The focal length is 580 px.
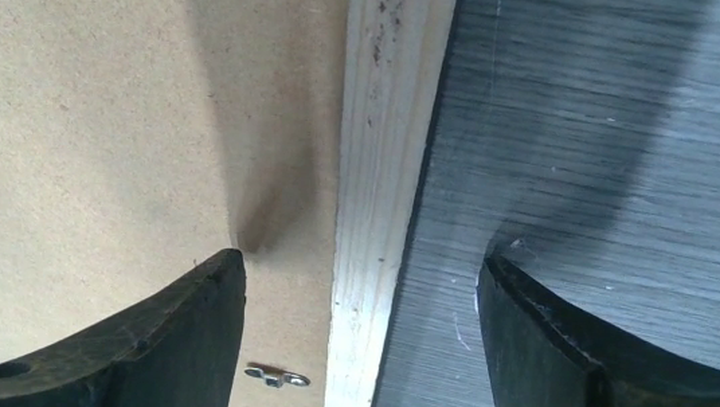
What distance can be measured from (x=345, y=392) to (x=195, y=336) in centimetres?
10.5

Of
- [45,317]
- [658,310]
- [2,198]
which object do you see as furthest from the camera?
[45,317]

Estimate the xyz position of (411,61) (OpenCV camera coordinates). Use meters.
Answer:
(0.009, -0.025, 0.101)

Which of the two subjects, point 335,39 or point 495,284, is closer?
point 335,39

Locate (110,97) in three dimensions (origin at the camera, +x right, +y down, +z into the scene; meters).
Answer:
(-0.054, -0.023, 0.126)

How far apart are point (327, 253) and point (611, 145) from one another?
0.072m

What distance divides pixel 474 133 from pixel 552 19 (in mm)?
29

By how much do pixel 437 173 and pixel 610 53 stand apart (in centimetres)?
4.5

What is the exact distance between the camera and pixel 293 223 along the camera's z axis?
14.3cm

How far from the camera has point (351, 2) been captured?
0.095 meters

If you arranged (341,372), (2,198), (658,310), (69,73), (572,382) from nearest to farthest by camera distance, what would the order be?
(572,382) → (69,73) → (658,310) → (2,198) → (341,372)

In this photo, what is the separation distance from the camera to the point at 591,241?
0.432 feet

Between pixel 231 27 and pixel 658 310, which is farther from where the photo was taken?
pixel 658 310

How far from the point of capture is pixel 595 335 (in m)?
0.090

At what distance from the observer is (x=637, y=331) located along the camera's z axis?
15.1 cm

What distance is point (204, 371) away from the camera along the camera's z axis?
4.42 inches

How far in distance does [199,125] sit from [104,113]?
23 mm

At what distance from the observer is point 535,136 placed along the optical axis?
114 millimetres

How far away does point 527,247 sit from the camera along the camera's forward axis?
13.9 centimetres

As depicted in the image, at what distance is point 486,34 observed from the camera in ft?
0.331

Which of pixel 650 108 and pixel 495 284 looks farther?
pixel 495 284

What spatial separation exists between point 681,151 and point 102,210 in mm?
139

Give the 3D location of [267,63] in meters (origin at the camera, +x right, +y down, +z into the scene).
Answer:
(-0.017, -0.027, 0.110)
